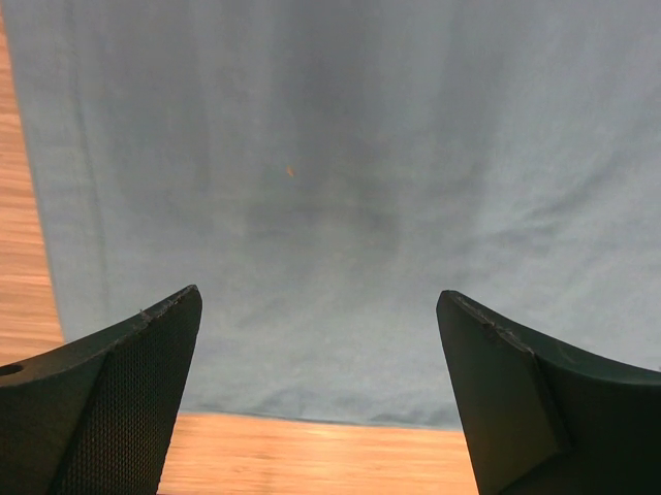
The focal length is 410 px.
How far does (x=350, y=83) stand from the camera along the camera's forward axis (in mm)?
153

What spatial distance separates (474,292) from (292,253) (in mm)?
89

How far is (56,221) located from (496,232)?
0.196m

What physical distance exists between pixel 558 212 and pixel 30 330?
26.1 centimetres

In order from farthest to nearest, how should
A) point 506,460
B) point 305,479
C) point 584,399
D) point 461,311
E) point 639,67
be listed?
point 305,479 > point 639,67 > point 461,311 > point 506,460 > point 584,399

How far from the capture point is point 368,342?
0.209 meters

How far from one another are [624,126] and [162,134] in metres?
0.184

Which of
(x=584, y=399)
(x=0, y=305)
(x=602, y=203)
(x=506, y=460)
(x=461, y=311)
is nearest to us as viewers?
(x=584, y=399)

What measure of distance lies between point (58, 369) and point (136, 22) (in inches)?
4.94

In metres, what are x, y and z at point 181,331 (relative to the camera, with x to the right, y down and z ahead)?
(-0.048, 0.026, 0.130)

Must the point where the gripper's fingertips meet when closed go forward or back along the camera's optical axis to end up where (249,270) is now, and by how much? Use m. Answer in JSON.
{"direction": "forward", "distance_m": 0.040}

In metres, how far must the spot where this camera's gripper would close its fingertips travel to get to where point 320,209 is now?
0.044

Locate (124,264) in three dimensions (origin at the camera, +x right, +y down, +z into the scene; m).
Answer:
(-0.096, 0.007, 0.188)

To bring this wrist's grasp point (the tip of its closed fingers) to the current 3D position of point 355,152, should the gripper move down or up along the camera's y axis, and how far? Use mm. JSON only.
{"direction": "up", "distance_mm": 58}

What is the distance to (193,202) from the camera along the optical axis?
17.4 cm

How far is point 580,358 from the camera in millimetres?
85

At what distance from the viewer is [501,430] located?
100mm

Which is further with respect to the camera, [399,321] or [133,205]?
[399,321]

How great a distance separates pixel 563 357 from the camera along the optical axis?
85 mm

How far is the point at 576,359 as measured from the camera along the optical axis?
0.275 feet

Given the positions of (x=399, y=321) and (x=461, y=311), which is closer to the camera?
(x=461, y=311)

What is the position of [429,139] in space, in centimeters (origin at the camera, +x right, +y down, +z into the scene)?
(3.9, -4.4, 16.3)

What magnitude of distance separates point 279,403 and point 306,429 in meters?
0.026

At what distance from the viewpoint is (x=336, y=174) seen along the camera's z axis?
0.555ft

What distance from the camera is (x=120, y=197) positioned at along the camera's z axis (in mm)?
173

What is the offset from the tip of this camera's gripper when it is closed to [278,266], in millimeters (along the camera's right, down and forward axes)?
(-21, -10, 39)

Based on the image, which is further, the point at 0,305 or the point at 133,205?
the point at 0,305
